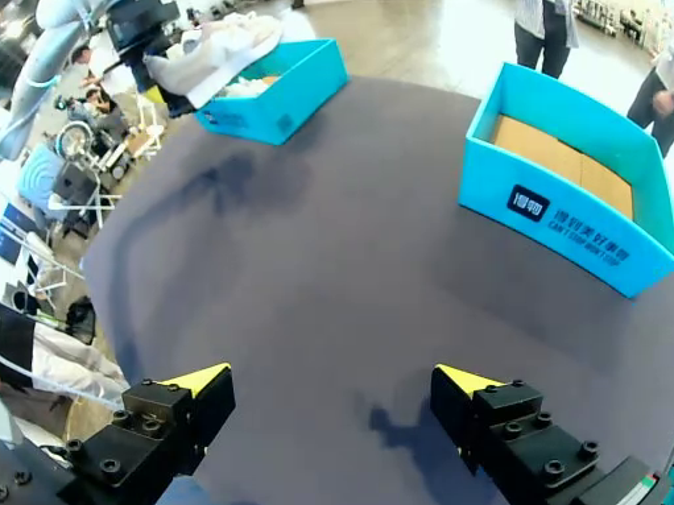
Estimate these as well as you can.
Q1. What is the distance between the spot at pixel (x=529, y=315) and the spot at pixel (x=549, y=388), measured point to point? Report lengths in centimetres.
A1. It comes to 11.0 cm.

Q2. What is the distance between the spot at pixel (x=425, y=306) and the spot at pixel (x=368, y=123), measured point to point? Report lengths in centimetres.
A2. It comes to 41.5 cm.

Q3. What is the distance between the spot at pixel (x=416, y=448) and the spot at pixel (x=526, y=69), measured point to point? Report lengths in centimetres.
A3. It comes to 66.5 cm.

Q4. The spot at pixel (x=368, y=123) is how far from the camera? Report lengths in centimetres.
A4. Maybe 56.4 cm.

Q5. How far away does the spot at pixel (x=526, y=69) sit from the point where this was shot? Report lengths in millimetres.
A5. It's roughly 350 mm from the lens.

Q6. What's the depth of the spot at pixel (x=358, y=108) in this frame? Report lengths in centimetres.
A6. Somewhere near 60.0 cm.

